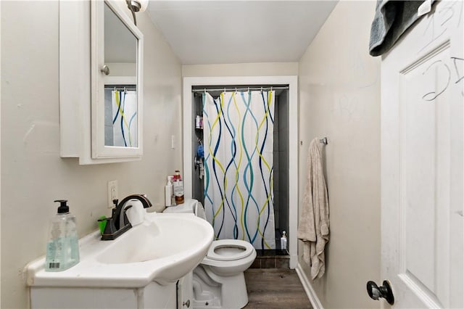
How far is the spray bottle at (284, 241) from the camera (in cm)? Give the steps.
Edge pixels: (284, 230), (284, 249)
Real size ≈ 21.3 cm
Size in pixels = 249 − 230 = 19 px
Focal length ≈ 240 px
Distance = focal length × real size / size in pixels = 240 × 21.3 / 19 = 269.1 cm
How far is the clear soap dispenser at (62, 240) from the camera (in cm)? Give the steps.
Edge pixels: (62, 199), (62, 270)
Real size ≈ 21.3 cm
Size in pixels = 270 − 199 = 71 px
Distance = focal length × real size / size in pixels = 240 × 21.3 / 71 = 72.0 cm
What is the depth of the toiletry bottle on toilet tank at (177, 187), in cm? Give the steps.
Edge pixels: (177, 170), (179, 204)
Real size ≈ 29.0 cm
Size in pixels = √((179 − 177)² + (204 − 170)²) = 34 px
Distance = focal length × real size / size in pixels = 240 × 29.0 / 34 = 204.7 cm
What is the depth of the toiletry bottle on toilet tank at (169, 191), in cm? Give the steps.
Edge pixels: (169, 175), (169, 206)
Real size ≈ 24.7 cm
Size in pixels = 206 − 175 = 31 px
Distance = focal length × real size / size in pixels = 240 × 24.7 / 31 = 191.2 cm
